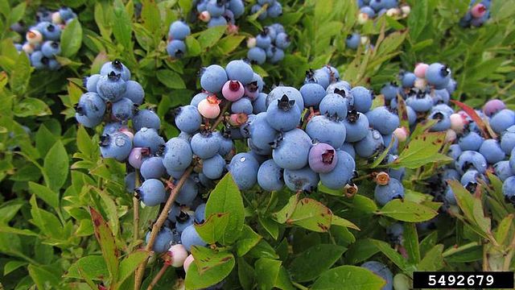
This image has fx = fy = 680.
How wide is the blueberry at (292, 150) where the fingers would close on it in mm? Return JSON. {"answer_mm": 10}
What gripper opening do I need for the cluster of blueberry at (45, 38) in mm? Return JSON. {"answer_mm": 26}
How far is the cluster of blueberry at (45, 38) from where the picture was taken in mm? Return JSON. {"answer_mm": 276}
